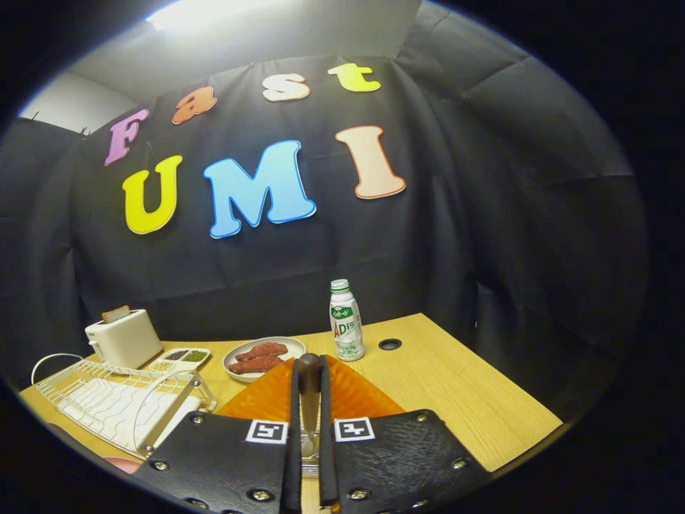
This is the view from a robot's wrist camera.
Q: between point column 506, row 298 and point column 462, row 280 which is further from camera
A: point column 462, row 280
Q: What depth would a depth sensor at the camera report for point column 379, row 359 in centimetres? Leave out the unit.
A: 42.3
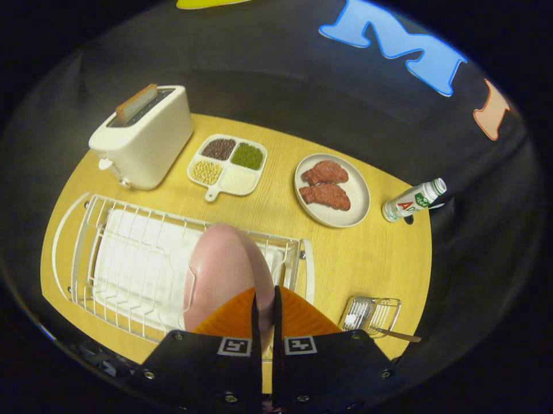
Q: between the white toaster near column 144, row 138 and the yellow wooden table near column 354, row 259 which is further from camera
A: yellow wooden table
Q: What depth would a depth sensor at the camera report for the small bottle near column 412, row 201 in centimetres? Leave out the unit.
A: 34.4
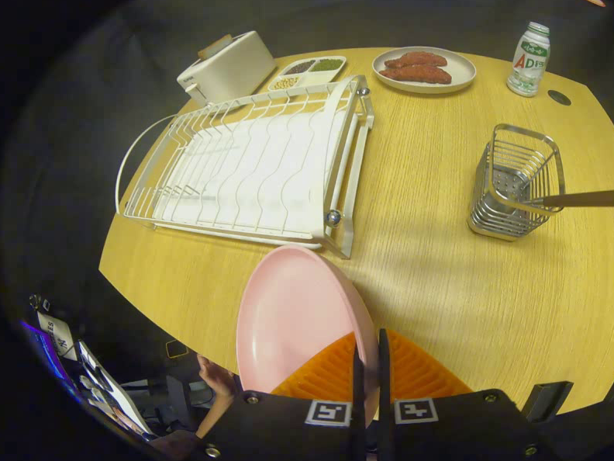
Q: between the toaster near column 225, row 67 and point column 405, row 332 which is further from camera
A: toaster near column 225, row 67
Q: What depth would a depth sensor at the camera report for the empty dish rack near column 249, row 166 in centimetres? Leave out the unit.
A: 38.7
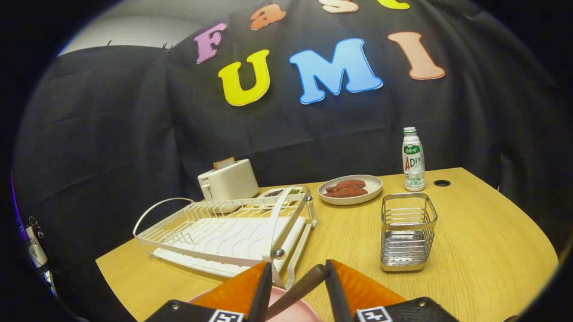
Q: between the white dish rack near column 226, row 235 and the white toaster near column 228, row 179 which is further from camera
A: white toaster
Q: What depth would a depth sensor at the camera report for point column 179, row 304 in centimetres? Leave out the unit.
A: 5.7
